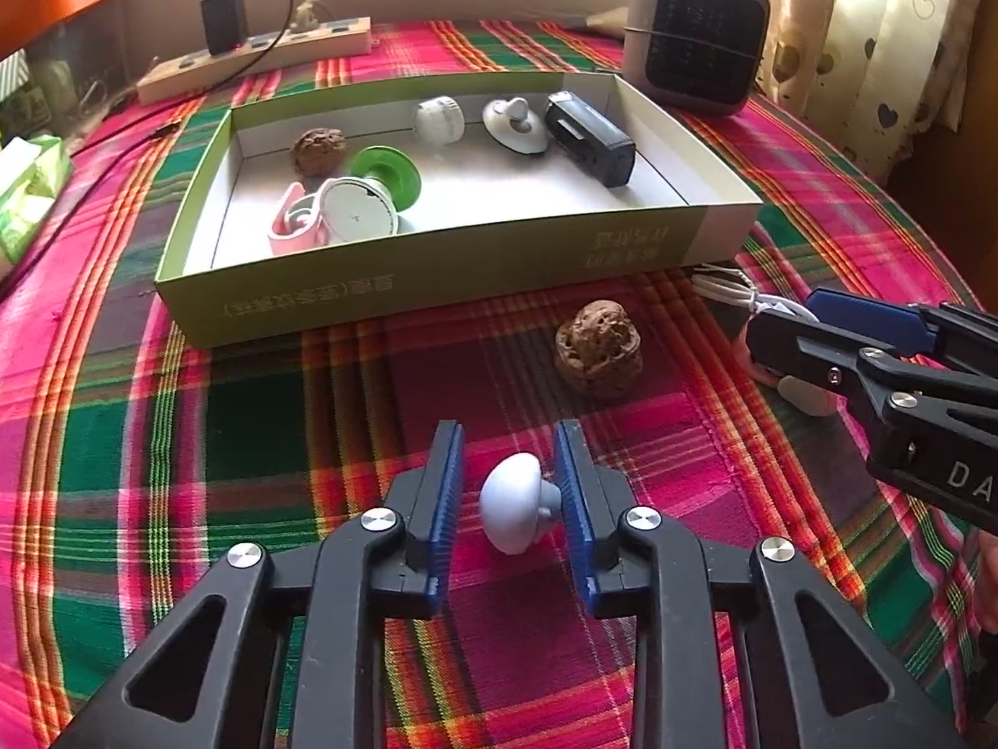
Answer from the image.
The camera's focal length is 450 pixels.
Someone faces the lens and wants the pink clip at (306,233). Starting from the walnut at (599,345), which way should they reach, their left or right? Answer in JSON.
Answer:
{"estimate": "right"}
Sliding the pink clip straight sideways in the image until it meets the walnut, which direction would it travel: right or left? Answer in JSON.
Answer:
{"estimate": "right"}
